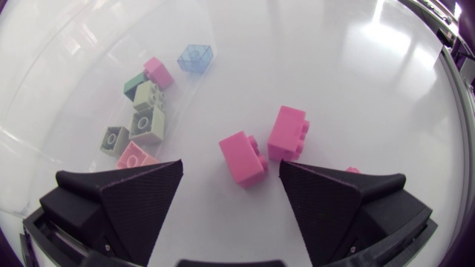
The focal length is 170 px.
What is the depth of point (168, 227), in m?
0.12
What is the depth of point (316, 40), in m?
0.19
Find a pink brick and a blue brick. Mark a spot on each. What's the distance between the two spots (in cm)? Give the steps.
Pink brick: at (291, 125), depth ~ 10.8 cm
Blue brick: at (195, 58), depth ~ 18.8 cm
Offset across the image ~ 11.3 cm
Depth offset = 18.8 - 10.8 = 8.0 cm
Straight-line distance = sqrt(offset across the image**2 + depth offset**2) = sqrt(11.3**2 + 8.0**2) = 13.8 cm
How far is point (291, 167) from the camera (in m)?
0.09
